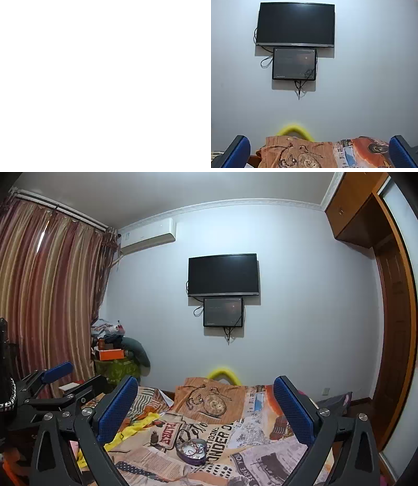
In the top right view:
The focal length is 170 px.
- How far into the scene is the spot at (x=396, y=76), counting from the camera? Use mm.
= 1729
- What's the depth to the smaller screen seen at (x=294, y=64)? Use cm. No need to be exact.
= 156
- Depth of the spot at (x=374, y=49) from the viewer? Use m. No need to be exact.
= 1.70
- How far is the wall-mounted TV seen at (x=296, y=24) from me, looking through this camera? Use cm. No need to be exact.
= 156
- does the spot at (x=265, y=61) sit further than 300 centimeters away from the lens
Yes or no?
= no
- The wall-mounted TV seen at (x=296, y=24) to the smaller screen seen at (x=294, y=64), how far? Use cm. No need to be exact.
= 38
